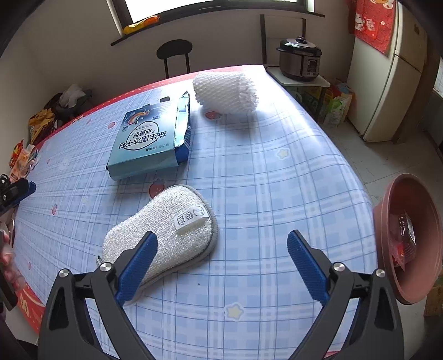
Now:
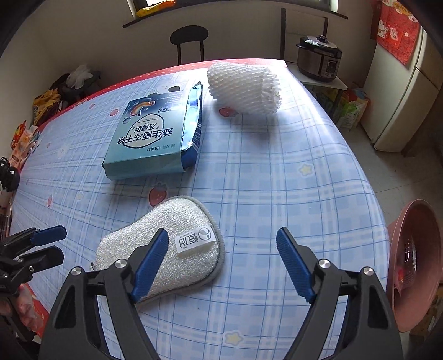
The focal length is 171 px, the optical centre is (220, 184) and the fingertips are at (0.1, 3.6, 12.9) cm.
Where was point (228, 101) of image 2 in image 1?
[211, 105]
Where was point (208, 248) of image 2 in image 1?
[203, 223]
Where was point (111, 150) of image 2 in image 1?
[114, 155]
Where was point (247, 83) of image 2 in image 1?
[226, 88]
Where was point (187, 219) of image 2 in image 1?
[183, 201]
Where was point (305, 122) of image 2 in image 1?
[280, 115]
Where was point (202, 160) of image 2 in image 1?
[193, 156]
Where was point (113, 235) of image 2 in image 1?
[119, 225]
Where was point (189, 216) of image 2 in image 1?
[185, 199]
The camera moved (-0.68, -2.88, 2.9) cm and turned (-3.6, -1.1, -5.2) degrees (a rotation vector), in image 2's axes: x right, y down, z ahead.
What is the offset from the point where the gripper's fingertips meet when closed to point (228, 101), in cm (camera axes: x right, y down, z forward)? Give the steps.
Match in image 1: (211, 105)
Lens distortion: small
Corrected for the turn = (211, 105) rotated by (3.6, 1.1, 5.2) degrees = (222, 91)
Parallax in y = 91 − 101 = -10 px
Pixels from centre = 91 − 184 = -93 px
Depth = (focal length × move down − pixels from centre × move ahead) / parallax = (171 × (-2.88) − (-93) × 2.9) / (-10) = (-492.48 − (-269.7)) / (-10) = -222.78 / (-10) = 22.3 cm
Right of the camera ≈ 1.1 cm
Down from the camera ≈ -11.9 cm
From the fingertips = (right, down, depth) − fingertips = (1.1, -11.9, 22.3) − (0.1, 3.6, 12.9) = (1.0, -15.5, 9.4) cm
Between the fingers? no
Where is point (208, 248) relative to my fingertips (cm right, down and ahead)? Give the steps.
Match in image 1: (203, 223)
Lens distortion: small
Corrected for the turn = (203, 223) rotated by (3.6, 1.1, 5.2) degrees = (204, 210)
Parallax in y = 210 − 248 = -38 px
Pixels from centre = 210 − 184 = 26 px
Depth = (focal length × move down − pixels from centre × move ahead) / parallax = (171 × (-2.88) − 26 × 2.9) / (-38) = (-492.48 − 75.4) / (-38) = -567.88 / (-38) = 14.9 cm
Right of the camera ≈ -1.1 cm
Down from the camera ≈ 5.9 cm
From the fingertips = (right, down, depth) − fingertips = (-1.1, 5.9, 14.9) − (0.1, 3.6, 12.9) = (-1.2, 2.3, 2.0) cm
Between the fingers? no
